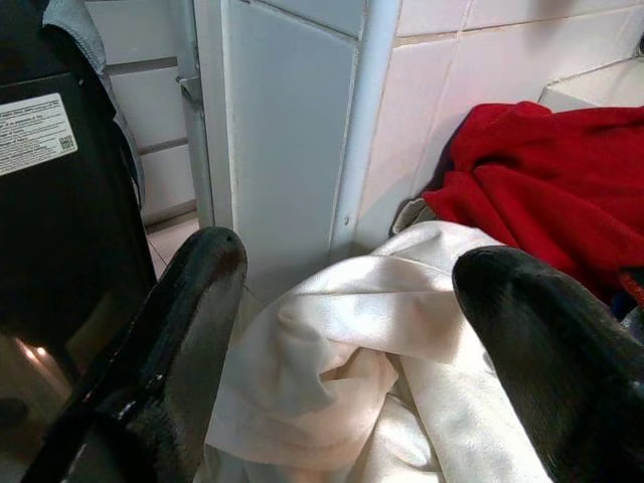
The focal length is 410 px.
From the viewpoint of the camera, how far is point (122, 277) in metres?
0.424

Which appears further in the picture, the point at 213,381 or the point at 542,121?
the point at 542,121

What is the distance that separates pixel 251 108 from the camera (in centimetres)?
27.4

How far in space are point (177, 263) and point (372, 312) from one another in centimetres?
6.7

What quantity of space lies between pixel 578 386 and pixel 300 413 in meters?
0.079

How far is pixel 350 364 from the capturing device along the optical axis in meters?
0.130

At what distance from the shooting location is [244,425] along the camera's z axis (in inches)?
5.00

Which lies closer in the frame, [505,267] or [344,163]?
[505,267]

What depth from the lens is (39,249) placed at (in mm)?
343

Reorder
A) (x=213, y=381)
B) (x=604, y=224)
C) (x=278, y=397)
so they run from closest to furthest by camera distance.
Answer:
(x=213, y=381)
(x=278, y=397)
(x=604, y=224)

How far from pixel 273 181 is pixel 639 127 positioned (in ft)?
0.681

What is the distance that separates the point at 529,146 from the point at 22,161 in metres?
0.340

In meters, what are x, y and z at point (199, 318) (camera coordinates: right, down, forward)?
(-0.020, 0.014, 0.070)

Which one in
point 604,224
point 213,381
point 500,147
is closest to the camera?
point 213,381

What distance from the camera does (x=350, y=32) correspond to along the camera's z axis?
0.621ft

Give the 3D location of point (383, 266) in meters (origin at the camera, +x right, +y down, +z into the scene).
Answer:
(0.023, 0.011, 0.144)

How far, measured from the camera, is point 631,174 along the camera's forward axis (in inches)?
7.47

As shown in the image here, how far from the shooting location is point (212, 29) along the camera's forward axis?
267 millimetres

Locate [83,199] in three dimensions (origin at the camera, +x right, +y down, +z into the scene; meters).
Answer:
(-0.202, -0.030, 0.348)

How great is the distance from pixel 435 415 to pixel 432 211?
15.3cm

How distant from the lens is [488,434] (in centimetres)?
11.2

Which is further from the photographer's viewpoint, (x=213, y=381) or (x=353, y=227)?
(x=353, y=227)

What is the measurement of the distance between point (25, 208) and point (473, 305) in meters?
0.348
